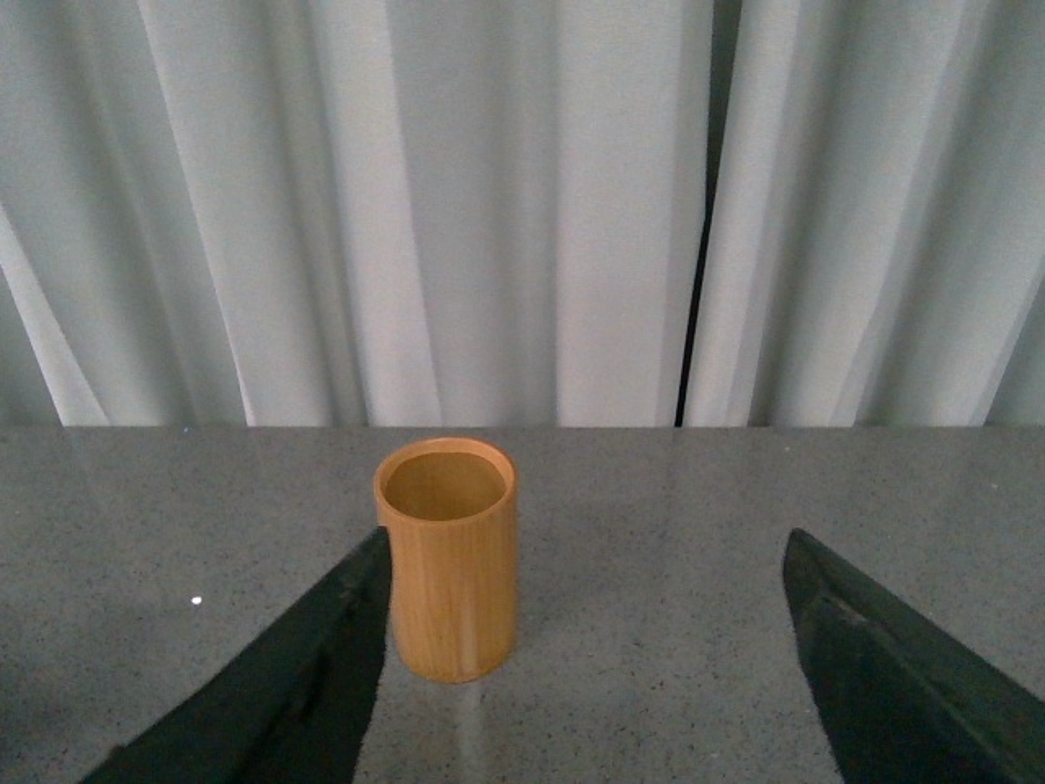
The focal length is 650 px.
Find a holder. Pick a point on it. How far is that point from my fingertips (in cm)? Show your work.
Where the fingertips would meet: pixel (574, 546), depth ≈ 10.0 cm
Holder: pixel (449, 557), depth ≈ 33.8 cm
Forward = object depth − fingertip depth = 33.8 − 10.0 = 23.8 cm
Right of the fingertips ≈ -4.6 cm
Down from the fingertips ≈ 5.9 cm
Total distance = √(forward² + right² + down²) = √(23.8² + (-4.6)² + 5.9²) = 24.9 cm
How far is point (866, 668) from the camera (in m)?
0.078
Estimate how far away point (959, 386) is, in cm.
65.4
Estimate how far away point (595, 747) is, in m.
0.365
